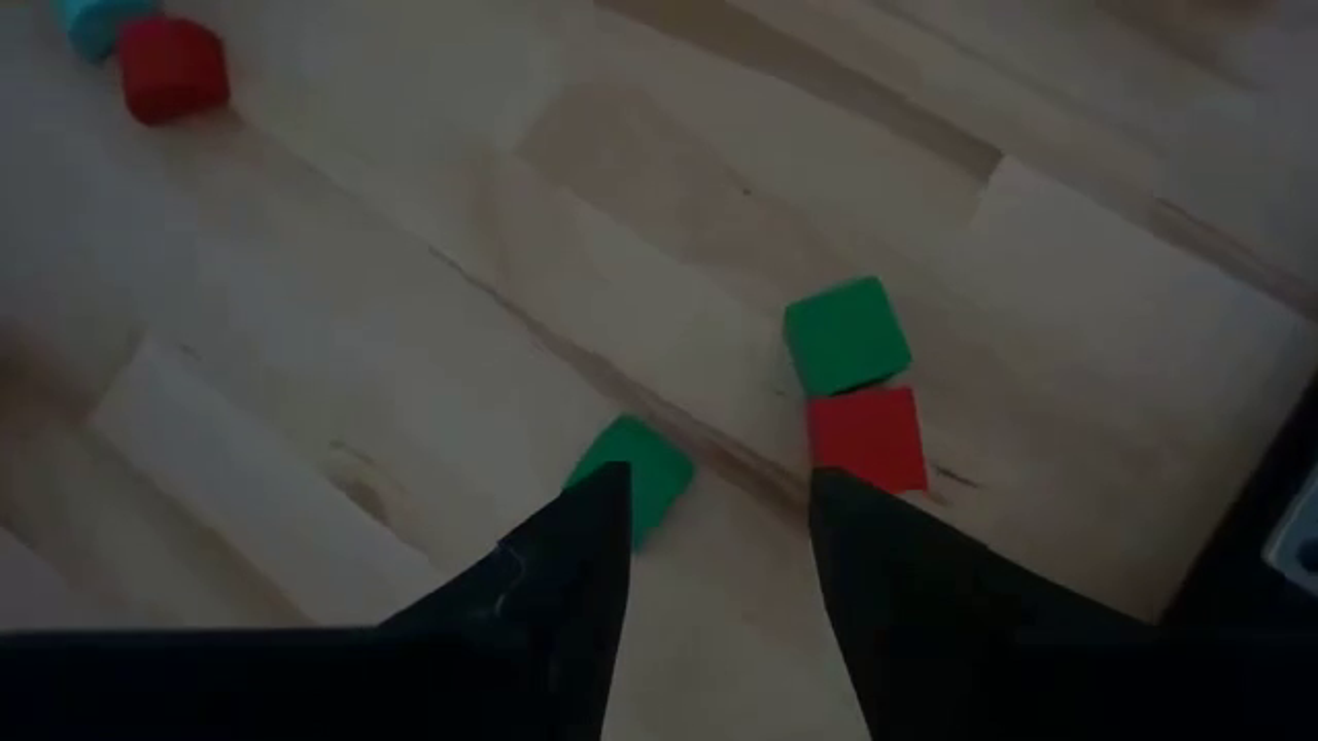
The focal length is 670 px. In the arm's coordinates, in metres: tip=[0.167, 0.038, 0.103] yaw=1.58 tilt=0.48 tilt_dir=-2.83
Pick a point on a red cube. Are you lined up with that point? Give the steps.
Red cube: at (171, 50)
Spot straight below the gripper: (750, 461)
Gap right in the image ~ -0.222 m
Gap up in the image ~ 0.159 m
Image right, in the arm's axes = (cos(yaw), sin(yaw)) = (cos(1.58), sin(1.58)) = (-0.009, 1.000)
Image up, in the arm's axes = (-sin(yaw), cos(yaw)) = (-1.000, -0.009)
Move = gap right * image right + gap up * image up = -0.222 * (-0.009, 1.000) + 0.159 * (-1.000, -0.009) = (-0.157, -0.223) m
Target = tip + move = (0.167, 0.038) + (-0.157, -0.223) = (0.010, -0.185) m
Length of the move = sqrt((-0.157)**2 + (-0.223)**2) = 0.273 m
Lined up (within 0.02 m)? 0.273 >= 0.02, so no
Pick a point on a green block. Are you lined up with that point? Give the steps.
Green block: at (849, 346)
Spot straight below the gripper: (750, 461)
Gap right in the image ~ 0.030 m
Gap up in the image ~ 0.035 m
Image right, in the arm's axes = (cos(yaw), sin(yaw)) = (cos(1.58), sin(1.58)) = (-0.009, 1.000)
Image up, in the arm's axes = (-sin(yaw), cos(yaw)) = (-1.000, -0.009)
Move = gap right * image right + gap up * image up = 0.030 * (-0.009, 1.000) + 0.035 * (-1.000, -0.009) = (-0.035, 0.030) m
Target = tip + move = (0.167, 0.038) + (-0.035, 0.030) = (0.132, 0.068) m
Length of the move = sqrt((-0.035)**2 + 0.030**2) = 0.046 m
Lined up (within 0.02 m)? 0.046 >= 0.02, so no
